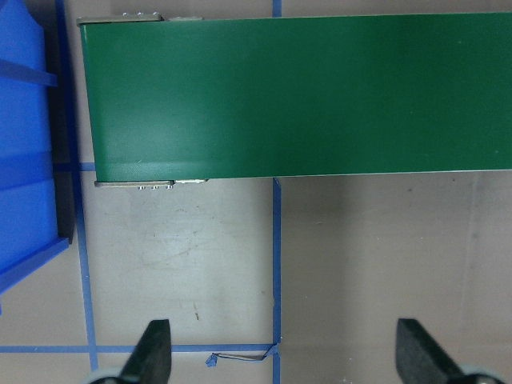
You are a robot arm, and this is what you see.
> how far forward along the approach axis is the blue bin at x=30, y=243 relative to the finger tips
approx. 228 mm
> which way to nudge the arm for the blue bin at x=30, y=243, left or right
left
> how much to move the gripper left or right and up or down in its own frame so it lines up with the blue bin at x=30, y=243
255 mm to the left; 22 mm down
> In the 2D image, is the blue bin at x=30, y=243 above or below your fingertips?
above
